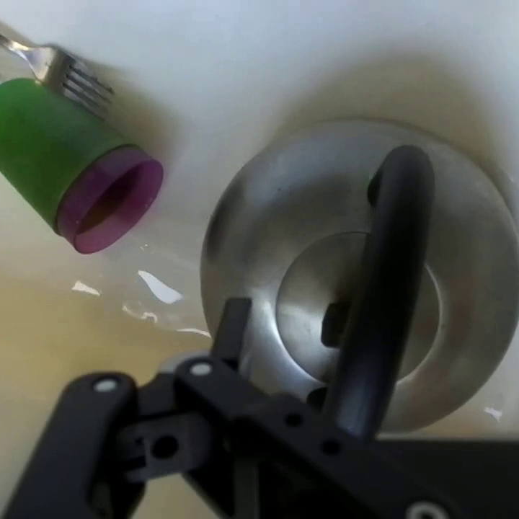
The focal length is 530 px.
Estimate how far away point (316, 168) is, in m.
0.275
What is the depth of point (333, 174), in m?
0.268
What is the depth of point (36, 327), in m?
0.414
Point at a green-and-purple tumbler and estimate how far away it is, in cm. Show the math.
Location: (84, 177)
Opposite edges: (25, 199), (97, 119)
Apparent span = √((97 − 25)² + (199 − 119)²) = 108 px
Real span ≈ 6.7 cm
Depth = focal length × real span ÷ apparent span = 530 × 6.7 ÷ 108 = 32.9 cm
